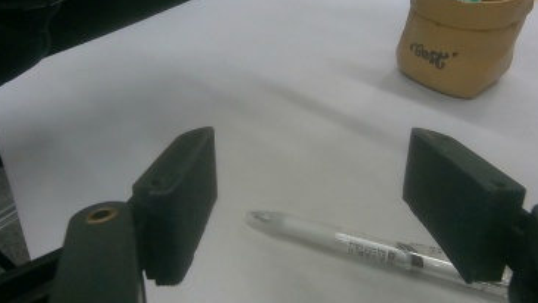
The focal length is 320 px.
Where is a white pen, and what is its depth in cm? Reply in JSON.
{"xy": [419, 258], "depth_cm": 15.3}
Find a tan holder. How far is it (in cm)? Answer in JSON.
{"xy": [460, 34], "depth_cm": 21.7}
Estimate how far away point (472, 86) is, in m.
0.237
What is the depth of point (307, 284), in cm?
16.1
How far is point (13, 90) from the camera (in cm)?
35.7
